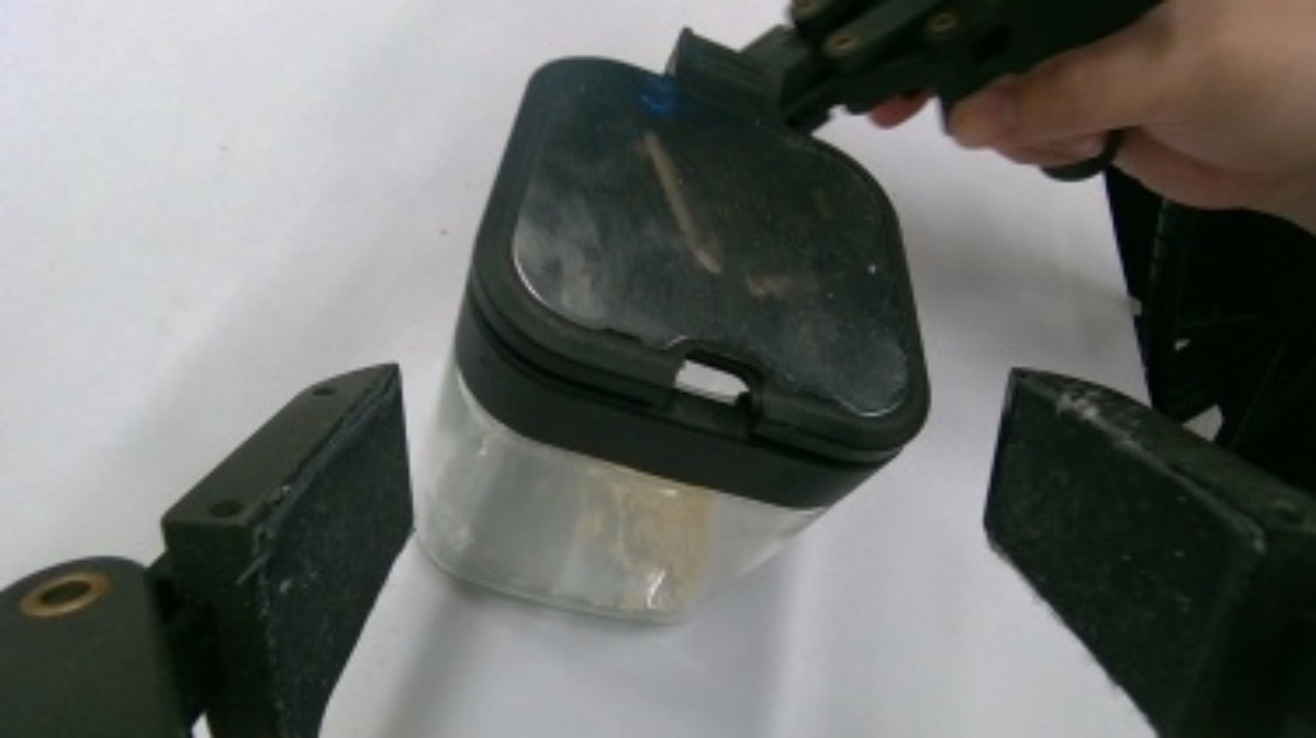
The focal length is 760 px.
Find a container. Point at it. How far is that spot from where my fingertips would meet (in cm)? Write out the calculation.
Where the fingertips would meet: at (690, 412), depth ~ 11.2 cm
Container: at (754, 285), depth ~ 12.8 cm
Ahead = object depth - fingertip depth = 12.8 - 11.2 = 1.6 cm
Right of the fingertips ~ 1.2 cm
Down from the fingertips ~ -2.1 cm
Distance = sqrt(ahead**2 + right**2 + down**2) = sqrt(1.6**2 + 1.2**2 + (-2.1)**2) = 2.9 cm
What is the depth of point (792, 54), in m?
0.189
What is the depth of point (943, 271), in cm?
29.5
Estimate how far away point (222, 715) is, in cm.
7.0
